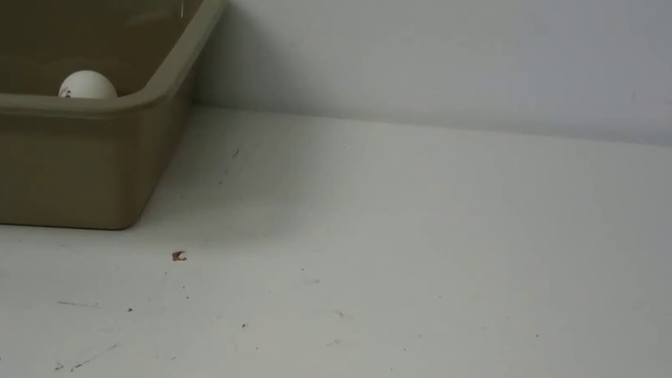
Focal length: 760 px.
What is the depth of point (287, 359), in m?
0.358
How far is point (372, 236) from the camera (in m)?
0.449
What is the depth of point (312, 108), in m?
0.588
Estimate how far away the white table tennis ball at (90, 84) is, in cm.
51.7
